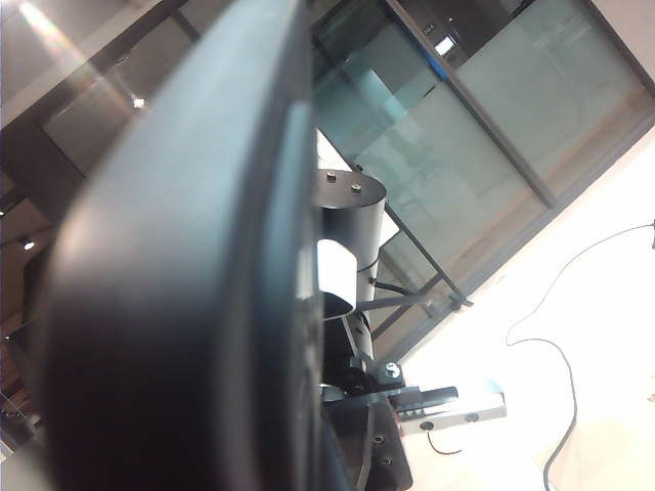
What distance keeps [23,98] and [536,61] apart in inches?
101.84

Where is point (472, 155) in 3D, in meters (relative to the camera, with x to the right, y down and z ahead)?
(0.750, -0.475, 2.515)

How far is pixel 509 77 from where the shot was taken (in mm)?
2506

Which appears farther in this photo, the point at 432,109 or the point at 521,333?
the point at 432,109

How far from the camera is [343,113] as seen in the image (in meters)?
2.508

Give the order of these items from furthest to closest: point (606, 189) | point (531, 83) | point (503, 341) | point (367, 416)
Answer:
1. point (531, 83)
2. point (606, 189)
3. point (503, 341)
4. point (367, 416)

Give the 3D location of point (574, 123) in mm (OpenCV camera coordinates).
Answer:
(1311, -657, 2542)

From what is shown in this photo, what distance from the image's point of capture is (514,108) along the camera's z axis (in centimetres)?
251.7

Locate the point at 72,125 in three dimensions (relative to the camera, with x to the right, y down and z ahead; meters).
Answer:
(-1.255, -0.571, 2.248)

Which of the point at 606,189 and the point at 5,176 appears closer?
the point at 606,189

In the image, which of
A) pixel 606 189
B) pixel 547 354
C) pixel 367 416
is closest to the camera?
pixel 367 416

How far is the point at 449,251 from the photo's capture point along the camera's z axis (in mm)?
2529

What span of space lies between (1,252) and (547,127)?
9.251 ft

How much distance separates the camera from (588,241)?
806 millimetres

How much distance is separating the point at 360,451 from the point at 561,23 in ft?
9.518

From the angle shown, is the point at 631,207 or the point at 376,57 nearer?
the point at 631,207

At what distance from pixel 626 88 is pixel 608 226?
7.345ft

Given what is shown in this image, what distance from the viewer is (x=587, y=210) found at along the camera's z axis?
915 mm

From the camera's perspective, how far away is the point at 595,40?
8.282 feet

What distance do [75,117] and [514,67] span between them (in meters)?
2.249

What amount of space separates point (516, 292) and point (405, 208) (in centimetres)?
168.5

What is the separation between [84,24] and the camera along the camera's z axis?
220.2 cm

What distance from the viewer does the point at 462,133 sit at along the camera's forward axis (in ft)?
8.225
